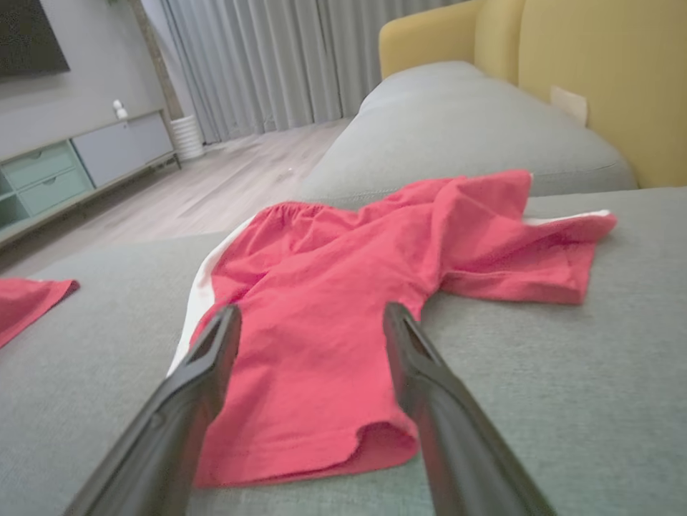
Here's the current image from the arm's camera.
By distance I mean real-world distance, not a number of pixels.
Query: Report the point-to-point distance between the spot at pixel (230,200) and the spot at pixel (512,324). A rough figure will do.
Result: 1.88 m
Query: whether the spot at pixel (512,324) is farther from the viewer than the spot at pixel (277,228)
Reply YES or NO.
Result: NO
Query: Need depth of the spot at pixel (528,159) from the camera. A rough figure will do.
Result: 0.58 m
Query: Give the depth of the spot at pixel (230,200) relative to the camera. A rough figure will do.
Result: 1.92 m
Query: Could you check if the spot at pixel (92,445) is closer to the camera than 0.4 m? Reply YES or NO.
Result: YES
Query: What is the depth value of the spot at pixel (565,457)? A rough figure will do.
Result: 0.15 m
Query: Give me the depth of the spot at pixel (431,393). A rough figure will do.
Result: 0.07 m
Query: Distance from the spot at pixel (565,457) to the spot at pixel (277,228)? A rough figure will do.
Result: 0.27 m
